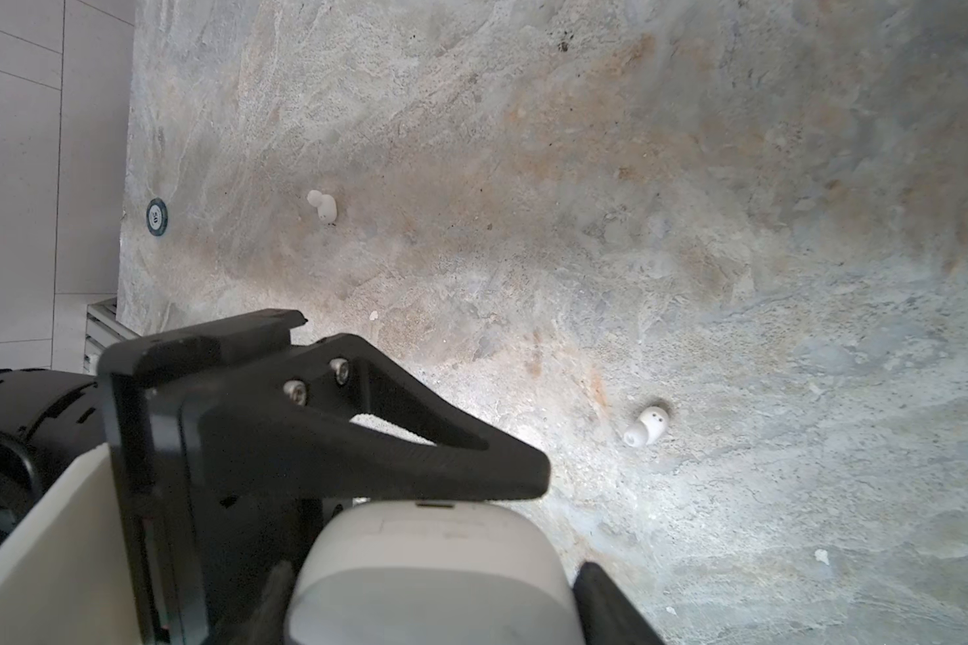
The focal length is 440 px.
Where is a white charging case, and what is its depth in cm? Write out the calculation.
Position in the image: (431, 604)
Endpoints: (291, 600), (573, 600)
Apparent size = 573 − 291 = 282 px
True size ≈ 5.0 cm
Distance from the camera = focal length × true size ÷ apparent size = 440 × 5.0 ÷ 282 = 7.8 cm
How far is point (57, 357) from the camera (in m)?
0.615
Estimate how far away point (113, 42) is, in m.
0.557
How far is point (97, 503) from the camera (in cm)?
10.5
